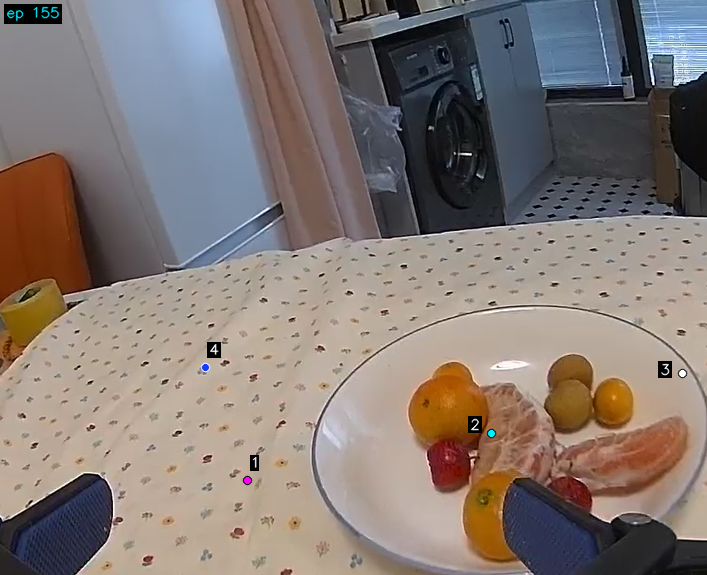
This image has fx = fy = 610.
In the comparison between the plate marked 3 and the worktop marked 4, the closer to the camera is the plate.
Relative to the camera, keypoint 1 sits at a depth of 35.4 cm.
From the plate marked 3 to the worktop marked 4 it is 35.3 cm.
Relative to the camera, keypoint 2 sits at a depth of 31.6 cm.
